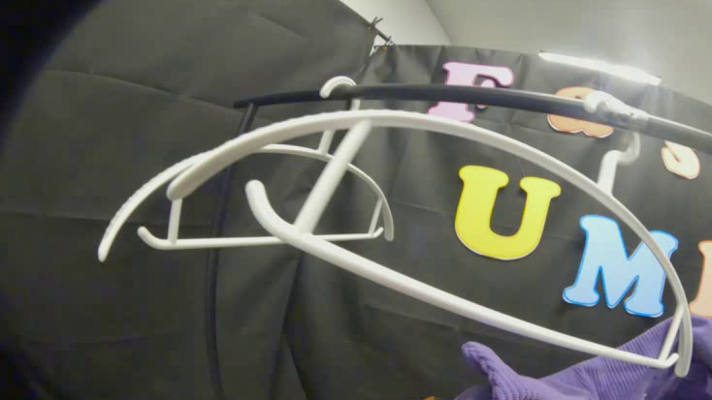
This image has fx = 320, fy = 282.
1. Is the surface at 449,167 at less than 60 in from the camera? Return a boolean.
True
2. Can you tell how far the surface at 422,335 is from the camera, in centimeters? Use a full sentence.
Along the camera's viewing axis, the surface at 422,335 is 84 cm out.
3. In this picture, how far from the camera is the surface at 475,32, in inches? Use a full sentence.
From the lens, the surface at 475,32 is about 103 in away.
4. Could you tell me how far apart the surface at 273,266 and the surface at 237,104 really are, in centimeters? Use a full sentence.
In the real scene, the surface at 273,266 and the surface at 237,104 are separated by 69 cm, point to point.
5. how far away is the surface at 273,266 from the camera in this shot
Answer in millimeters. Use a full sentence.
From the lens, the surface at 273,266 is about 997 mm away.
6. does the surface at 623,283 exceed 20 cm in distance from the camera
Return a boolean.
True
